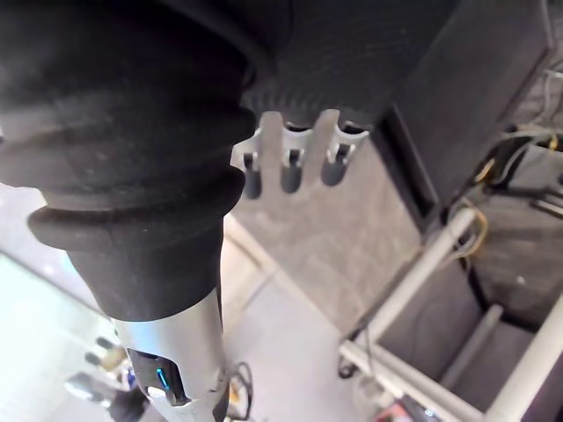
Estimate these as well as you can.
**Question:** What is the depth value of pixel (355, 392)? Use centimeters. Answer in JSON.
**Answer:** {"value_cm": 104.0}

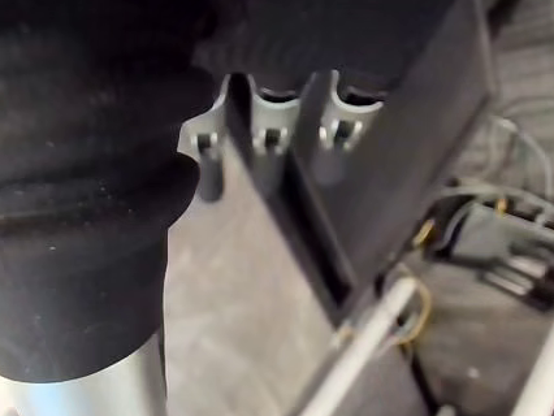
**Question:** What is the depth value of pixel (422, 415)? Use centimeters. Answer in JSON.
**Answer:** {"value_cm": 145.1}

